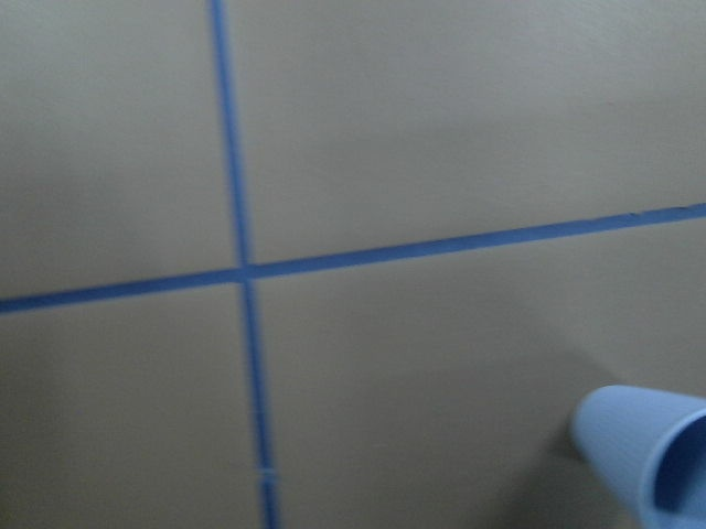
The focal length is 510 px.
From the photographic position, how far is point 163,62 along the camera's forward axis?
0.347 meters

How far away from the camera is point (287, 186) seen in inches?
13.68

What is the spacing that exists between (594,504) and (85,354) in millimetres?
357

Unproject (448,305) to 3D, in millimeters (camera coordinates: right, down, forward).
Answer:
(64, 26, 348)

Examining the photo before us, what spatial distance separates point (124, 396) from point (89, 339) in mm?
44

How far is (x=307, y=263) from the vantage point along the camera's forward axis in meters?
0.347

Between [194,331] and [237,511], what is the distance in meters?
0.124

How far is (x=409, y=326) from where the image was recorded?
0.347 meters

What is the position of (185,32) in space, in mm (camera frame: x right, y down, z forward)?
(-114, -159, 347)

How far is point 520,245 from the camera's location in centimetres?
34.9

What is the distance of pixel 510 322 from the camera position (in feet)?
1.143

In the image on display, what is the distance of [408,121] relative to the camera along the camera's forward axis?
349mm

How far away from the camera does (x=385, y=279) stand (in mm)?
348

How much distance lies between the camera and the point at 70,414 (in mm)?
343

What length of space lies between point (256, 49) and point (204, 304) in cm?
17.7

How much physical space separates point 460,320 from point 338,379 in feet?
0.302

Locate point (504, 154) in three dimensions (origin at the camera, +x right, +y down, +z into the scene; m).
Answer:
(0.103, -0.077, 0.350)

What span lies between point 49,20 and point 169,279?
7.66 inches
